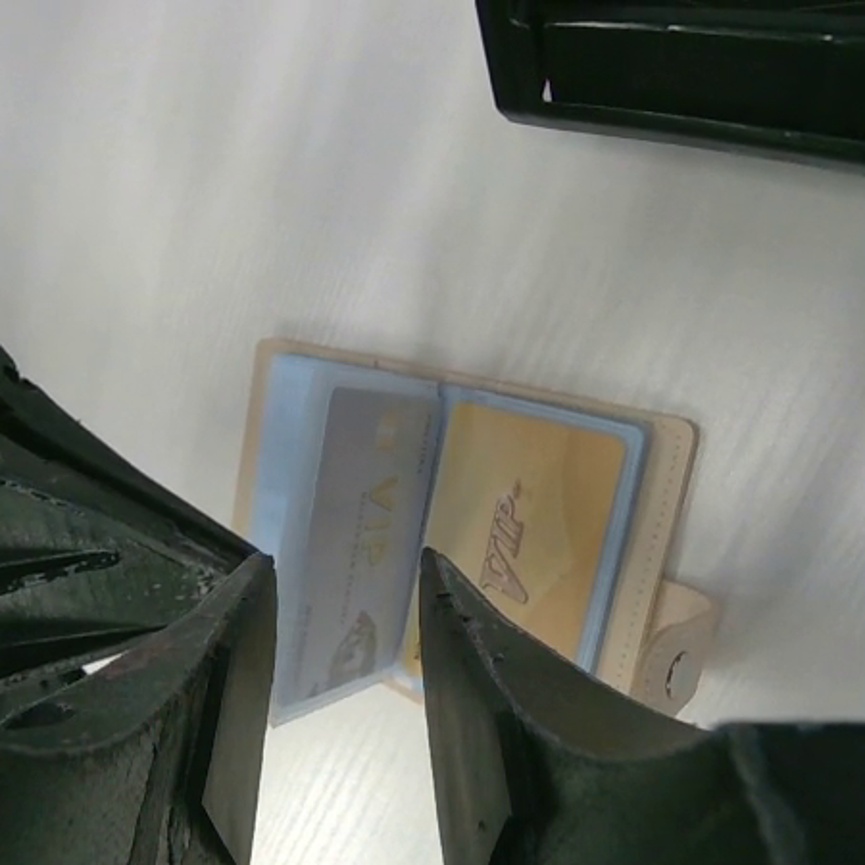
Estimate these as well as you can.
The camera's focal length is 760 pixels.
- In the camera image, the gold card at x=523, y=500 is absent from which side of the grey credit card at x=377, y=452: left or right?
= left
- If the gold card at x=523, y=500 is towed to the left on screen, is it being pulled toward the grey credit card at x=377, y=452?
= yes
